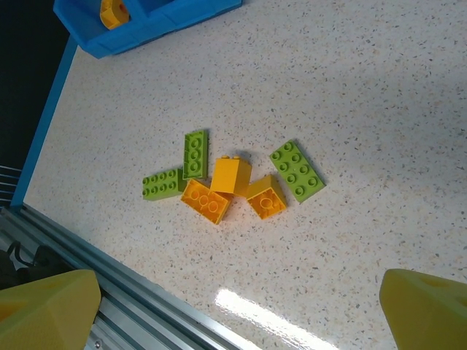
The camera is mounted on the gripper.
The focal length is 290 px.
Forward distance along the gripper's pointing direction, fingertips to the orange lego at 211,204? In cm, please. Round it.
22
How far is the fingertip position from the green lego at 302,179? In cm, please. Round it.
22
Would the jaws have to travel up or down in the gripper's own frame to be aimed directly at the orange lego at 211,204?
down
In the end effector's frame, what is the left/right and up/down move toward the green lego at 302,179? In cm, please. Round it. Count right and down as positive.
(7, 6)
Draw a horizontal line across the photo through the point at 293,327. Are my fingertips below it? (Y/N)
N
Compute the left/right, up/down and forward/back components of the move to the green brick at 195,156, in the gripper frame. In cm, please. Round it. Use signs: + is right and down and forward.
(-6, 7, 29)
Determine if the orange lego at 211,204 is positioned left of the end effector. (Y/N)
Y
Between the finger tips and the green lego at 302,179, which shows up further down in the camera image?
the finger tips
